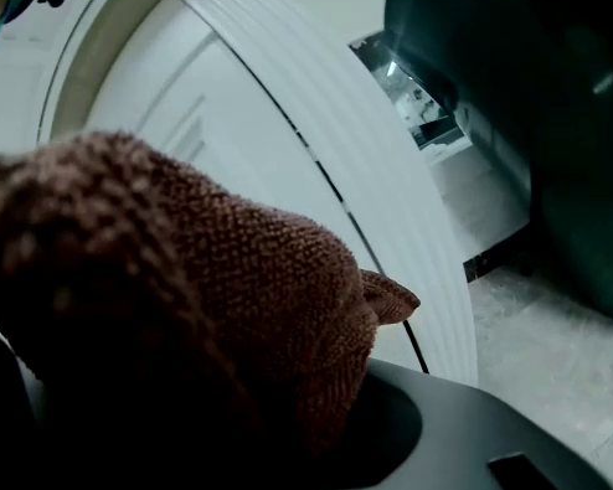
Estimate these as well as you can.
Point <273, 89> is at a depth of 8.9 centimetres.
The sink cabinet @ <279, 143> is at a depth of 10.1 centimetres.
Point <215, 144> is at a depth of 10.7 centimetres.
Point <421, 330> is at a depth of 12.5 centimetres.
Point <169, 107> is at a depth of 9.7 centimetres.
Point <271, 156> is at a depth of 10.5 centimetres.
